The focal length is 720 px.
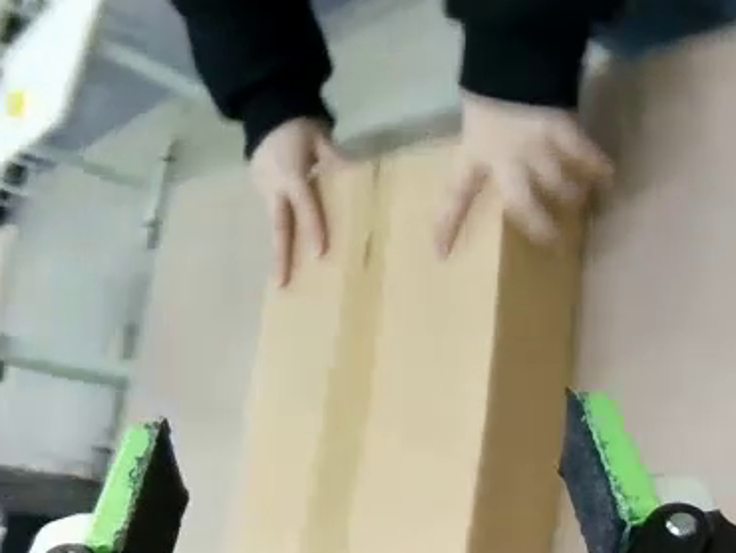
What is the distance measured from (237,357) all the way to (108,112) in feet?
10.740

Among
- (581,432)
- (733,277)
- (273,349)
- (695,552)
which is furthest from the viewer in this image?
(273,349)

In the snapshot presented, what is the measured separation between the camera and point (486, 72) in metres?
0.451

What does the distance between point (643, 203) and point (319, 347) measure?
0.873ft

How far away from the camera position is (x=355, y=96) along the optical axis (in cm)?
220.0

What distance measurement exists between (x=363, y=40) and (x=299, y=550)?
199.2 cm

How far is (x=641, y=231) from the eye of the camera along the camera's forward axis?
1.620ft

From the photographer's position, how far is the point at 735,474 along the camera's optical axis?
1.324 ft

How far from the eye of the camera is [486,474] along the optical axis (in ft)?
1.406

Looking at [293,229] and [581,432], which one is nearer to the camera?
[581,432]

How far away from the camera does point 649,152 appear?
502 mm

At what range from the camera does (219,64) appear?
61.6 centimetres

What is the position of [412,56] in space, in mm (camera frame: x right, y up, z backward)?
(134, 641, -2054)

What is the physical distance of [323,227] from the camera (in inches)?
23.26

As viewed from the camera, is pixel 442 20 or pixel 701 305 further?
pixel 442 20

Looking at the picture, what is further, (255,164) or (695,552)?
(255,164)

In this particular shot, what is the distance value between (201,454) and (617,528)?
76.6cm

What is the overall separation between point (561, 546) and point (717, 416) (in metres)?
0.143

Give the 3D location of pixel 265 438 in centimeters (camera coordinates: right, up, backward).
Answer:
(-8.3, -13.2, -57.8)

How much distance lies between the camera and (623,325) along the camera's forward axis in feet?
1.598

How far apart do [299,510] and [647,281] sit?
0.303 metres

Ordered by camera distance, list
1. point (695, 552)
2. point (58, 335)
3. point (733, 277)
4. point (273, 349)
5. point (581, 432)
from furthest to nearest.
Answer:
1. point (58, 335)
2. point (273, 349)
3. point (733, 277)
4. point (581, 432)
5. point (695, 552)

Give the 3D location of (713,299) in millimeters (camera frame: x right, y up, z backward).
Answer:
(229, -16, -444)
